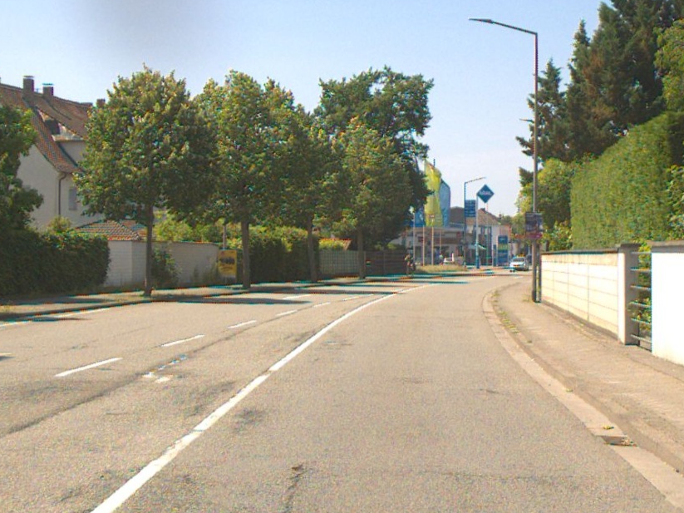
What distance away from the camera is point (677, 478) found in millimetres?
9375

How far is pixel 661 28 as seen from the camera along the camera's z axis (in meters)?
62.5

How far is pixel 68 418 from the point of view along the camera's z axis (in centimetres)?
1272

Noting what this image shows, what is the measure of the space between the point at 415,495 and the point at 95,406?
5980 mm

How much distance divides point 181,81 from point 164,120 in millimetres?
1827

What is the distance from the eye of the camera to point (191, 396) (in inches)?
580

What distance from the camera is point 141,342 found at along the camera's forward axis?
928 inches

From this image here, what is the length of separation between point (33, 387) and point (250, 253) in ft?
171

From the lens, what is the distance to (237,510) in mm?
8113

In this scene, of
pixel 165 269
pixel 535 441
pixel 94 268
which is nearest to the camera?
pixel 535 441

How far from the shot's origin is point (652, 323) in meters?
21.3

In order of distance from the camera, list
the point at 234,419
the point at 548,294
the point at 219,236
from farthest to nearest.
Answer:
the point at 219,236
the point at 548,294
the point at 234,419

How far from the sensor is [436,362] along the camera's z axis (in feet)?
63.4

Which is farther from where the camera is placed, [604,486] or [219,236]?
[219,236]

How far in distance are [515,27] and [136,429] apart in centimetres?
3389

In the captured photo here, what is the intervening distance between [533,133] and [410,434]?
52684mm

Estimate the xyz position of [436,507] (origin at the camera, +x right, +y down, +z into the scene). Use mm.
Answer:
(584, 1471, 8231)

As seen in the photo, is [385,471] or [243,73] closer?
[385,471]

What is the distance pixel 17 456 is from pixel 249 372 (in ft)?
24.1

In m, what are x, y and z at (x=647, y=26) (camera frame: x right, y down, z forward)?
(13.97, -10.06, 61.05)

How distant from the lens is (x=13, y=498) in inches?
339

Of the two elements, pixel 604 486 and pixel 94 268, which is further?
pixel 94 268

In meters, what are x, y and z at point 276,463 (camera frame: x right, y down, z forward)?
(-0.48, 1.45, 9.90)
